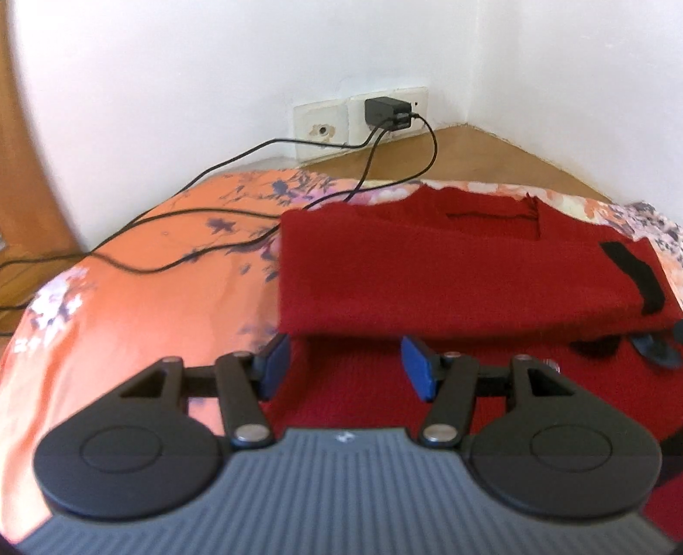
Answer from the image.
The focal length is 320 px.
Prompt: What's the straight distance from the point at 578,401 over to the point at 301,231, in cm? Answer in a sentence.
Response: The direct distance between the point at 578,401 and the point at 301,231 works out to 26.6 cm.

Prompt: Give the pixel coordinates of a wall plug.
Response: 387,112

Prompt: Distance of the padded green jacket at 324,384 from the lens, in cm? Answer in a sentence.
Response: I can't find the padded green jacket in this picture.

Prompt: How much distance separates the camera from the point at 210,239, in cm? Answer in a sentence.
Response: Seen from the camera, the point at 210,239 lies at a depth of 33.1 cm.

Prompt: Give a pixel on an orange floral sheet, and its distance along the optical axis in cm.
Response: 125,307, 26.4 cm

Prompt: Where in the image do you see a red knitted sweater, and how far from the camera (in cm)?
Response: 450,272, 26.2 cm

